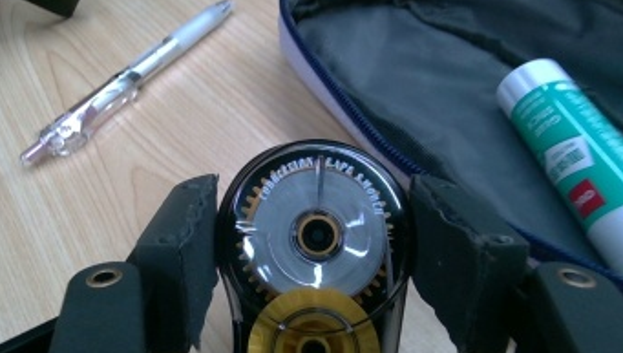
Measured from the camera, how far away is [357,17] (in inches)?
8.44

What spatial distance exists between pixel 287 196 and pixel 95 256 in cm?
9.1

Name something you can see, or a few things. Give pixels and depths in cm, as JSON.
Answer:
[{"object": "black correction tape dispenser", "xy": [315, 271], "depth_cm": 8.6}, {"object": "glue stick", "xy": [583, 161], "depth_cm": 13.9}, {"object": "case", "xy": [459, 63], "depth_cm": 20.1}]

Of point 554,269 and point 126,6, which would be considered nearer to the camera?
point 554,269

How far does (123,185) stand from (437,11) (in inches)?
7.28

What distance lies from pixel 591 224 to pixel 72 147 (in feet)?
0.651

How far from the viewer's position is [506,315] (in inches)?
2.89

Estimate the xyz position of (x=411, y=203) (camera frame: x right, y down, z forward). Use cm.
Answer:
(2.3, 0.6, 9.3)

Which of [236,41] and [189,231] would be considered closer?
[189,231]

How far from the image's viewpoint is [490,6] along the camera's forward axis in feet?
0.683

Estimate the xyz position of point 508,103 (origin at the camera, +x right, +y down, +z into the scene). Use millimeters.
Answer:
(80, -30, 170)

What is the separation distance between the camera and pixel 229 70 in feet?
0.675

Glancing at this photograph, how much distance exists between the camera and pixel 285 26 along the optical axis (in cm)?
16.0

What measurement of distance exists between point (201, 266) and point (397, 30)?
179 mm

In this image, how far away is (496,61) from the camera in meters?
0.202

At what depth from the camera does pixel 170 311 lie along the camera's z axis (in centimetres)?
6.9

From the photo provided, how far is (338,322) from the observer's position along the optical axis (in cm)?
8.2

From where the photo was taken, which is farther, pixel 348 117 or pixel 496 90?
pixel 496 90
